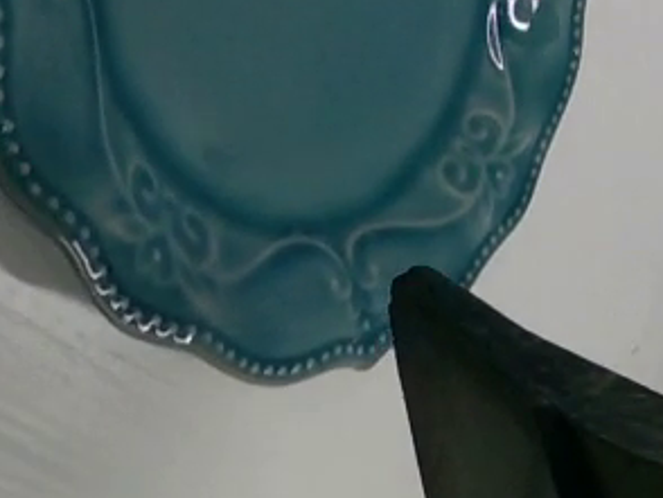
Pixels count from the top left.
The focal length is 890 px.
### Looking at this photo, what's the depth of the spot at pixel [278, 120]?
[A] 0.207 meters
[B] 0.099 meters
A

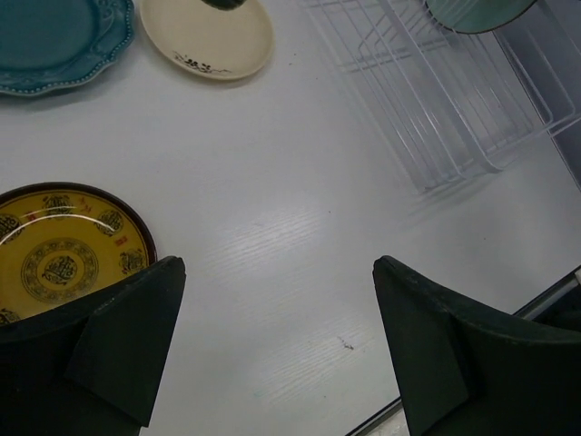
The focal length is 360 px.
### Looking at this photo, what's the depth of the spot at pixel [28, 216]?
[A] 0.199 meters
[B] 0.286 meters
B

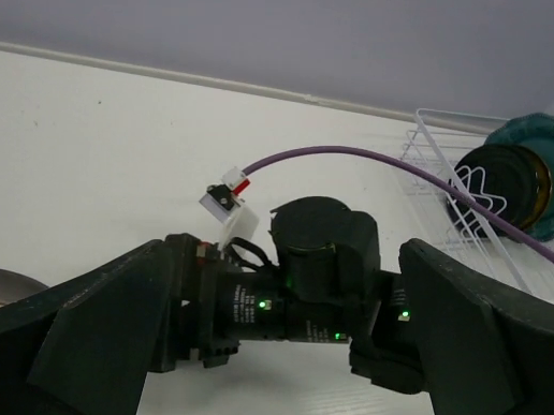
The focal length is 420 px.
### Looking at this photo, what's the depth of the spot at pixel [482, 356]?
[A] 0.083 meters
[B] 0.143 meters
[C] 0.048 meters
A

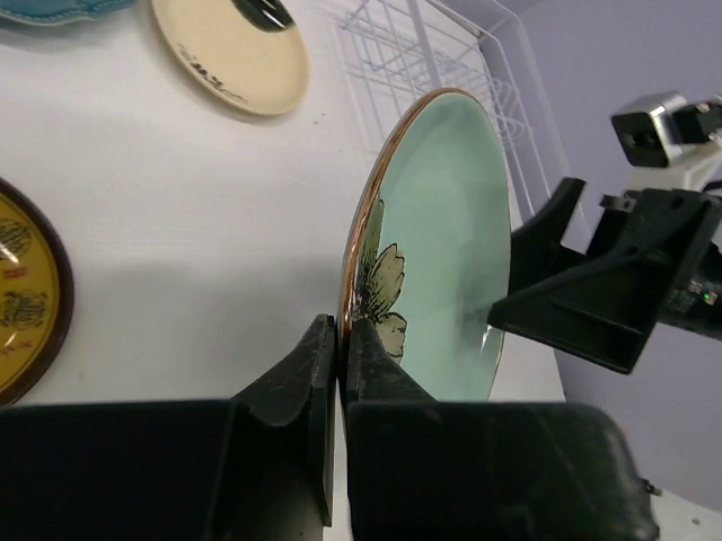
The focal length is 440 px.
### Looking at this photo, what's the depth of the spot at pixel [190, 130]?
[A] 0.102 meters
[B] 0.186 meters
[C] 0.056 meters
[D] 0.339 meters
D

